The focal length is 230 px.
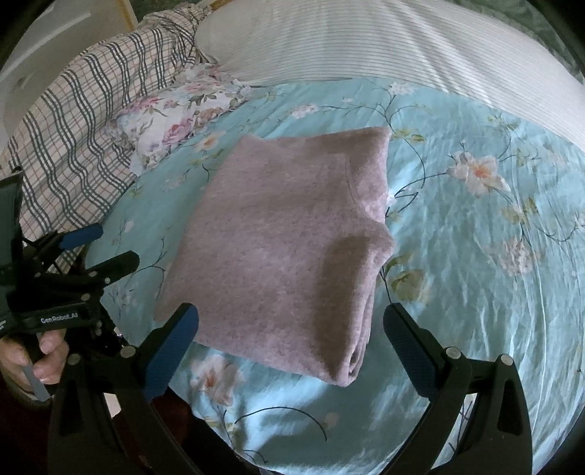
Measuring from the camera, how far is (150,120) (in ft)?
1.496

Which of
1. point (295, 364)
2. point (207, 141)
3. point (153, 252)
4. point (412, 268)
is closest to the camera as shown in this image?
point (295, 364)

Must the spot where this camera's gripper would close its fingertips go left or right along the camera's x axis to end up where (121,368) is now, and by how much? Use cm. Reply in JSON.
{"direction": "left", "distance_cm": 5.8}

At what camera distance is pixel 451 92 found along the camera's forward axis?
317 mm

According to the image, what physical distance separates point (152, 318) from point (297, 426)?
21.1 centimetres

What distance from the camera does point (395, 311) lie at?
95mm

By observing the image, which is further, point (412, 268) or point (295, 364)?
point (412, 268)

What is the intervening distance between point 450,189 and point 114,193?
696 mm

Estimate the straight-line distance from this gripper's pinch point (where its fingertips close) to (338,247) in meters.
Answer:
0.061

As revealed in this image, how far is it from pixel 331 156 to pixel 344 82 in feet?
1.243

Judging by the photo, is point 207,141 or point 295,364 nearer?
point 295,364

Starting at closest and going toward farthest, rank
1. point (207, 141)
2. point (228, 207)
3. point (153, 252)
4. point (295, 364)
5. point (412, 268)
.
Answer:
1. point (295, 364)
2. point (412, 268)
3. point (228, 207)
4. point (153, 252)
5. point (207, 141)

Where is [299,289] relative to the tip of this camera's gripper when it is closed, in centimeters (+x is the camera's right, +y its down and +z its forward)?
(0.5, -0.3, 3.7)

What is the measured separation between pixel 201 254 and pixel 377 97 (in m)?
0.450

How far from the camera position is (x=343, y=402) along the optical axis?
141 millimetres

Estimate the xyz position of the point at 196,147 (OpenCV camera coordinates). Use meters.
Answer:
(-0.234, -0.239, 0.482)

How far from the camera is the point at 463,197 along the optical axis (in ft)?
0.686

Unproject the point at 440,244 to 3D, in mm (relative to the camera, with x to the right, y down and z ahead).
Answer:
(149, 0, 191)

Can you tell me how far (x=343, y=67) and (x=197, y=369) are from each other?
63.5 cm

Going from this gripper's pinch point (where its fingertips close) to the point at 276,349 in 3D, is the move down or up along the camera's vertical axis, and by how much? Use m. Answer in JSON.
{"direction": "down", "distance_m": 0.042}

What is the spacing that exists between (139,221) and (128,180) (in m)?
0.220

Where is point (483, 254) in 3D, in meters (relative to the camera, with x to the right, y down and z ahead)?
(0.190, 0.010, 0.161)

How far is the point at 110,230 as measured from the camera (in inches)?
15.00

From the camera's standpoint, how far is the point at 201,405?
0.540 feet

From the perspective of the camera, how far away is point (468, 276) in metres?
0.157

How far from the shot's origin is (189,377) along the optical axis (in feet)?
0.591

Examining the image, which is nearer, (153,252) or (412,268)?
(412,268)
